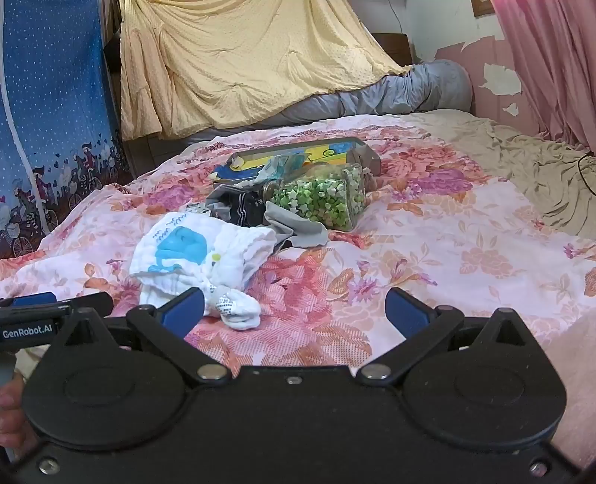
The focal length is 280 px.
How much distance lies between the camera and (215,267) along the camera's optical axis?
8.91 inches

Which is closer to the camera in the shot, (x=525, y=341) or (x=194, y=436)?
(x=194, y=436)

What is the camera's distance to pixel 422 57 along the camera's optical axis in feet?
5.067

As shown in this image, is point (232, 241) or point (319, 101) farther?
point (319, 101)

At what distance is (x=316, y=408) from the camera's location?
0.050 meters

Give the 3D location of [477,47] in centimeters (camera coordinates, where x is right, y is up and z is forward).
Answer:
(94.2, 108.4, 92.9)

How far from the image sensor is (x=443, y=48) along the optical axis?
125.2cm

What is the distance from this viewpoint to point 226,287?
21.4cm

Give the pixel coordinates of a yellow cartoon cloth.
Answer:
[306,156]

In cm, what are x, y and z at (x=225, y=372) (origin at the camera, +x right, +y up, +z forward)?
(-1.8, -2.9, 6.0)

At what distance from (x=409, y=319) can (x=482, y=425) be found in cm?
7.4

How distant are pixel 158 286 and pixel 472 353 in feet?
0.752

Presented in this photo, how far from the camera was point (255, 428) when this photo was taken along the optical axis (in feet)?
0.145

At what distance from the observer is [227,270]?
224 millimetres

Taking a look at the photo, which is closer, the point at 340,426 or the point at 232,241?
the point at 340,426

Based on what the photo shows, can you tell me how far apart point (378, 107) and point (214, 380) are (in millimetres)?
1532

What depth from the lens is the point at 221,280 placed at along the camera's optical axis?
220 mm
